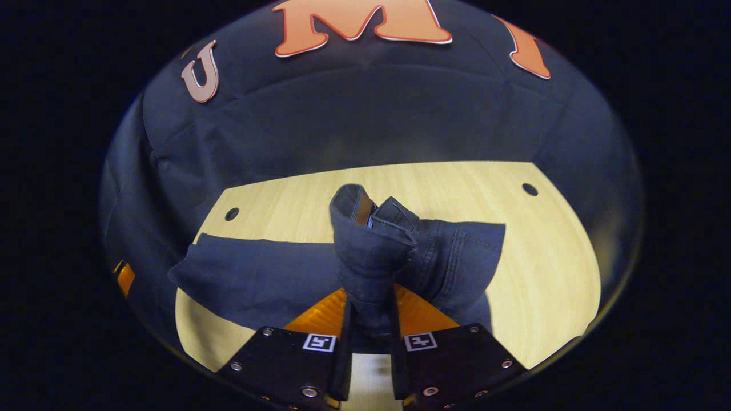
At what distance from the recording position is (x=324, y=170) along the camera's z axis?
524mm

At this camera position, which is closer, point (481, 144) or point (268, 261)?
point (268, 261)

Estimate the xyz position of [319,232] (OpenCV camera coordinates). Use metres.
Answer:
(-0.101, 0.054, 0.382)

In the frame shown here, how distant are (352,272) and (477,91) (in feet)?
1.534

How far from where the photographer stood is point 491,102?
0.290 m

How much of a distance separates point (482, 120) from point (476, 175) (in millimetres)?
185

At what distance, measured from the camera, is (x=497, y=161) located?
46.1 centimetres

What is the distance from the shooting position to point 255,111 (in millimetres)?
336

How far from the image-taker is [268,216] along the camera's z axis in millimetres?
442

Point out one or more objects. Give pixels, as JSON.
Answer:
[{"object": "table", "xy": [547, 257]}, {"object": "bunched waist", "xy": [365, 239]}]

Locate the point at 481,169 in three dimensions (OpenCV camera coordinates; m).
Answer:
(0.352, -0.141, 0.474)

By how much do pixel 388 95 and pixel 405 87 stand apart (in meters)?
0.044

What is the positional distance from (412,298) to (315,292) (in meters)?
0.214

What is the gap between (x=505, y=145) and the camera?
0.402m

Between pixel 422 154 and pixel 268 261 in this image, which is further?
pixel 422 154

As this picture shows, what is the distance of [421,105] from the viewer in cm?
33.7

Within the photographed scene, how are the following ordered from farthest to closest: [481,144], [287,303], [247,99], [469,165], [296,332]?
[469,165] > [481,144] > [247,99] > [287,303] > [296,332]

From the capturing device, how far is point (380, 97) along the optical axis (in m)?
0.327
